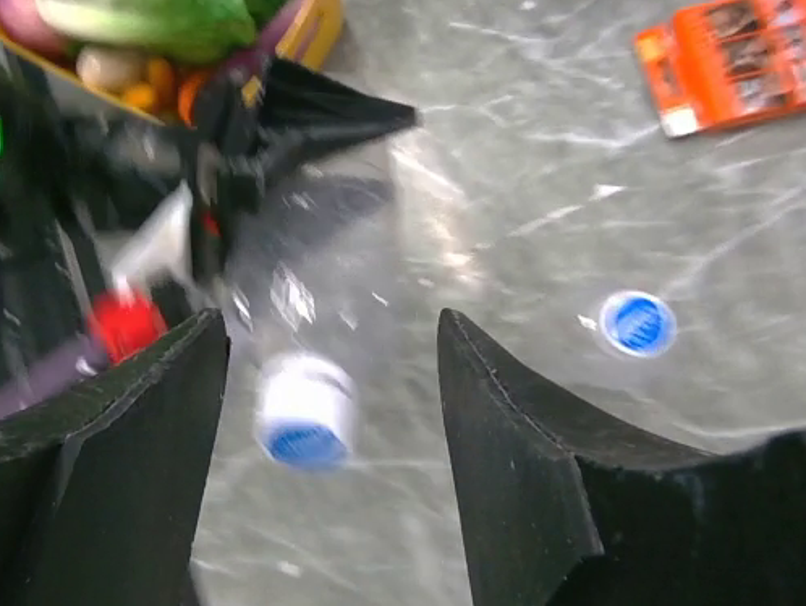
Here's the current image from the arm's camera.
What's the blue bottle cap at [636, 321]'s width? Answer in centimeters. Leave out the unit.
3.3
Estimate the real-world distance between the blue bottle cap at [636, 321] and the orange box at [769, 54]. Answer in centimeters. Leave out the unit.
33.2
